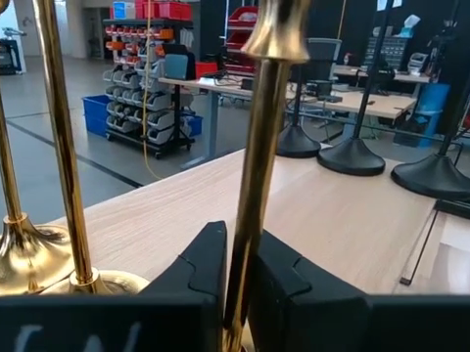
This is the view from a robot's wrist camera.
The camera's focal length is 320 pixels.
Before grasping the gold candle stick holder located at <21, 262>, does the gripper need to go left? Yes.
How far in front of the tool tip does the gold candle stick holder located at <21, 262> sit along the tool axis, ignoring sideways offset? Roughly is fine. ~3 cm.
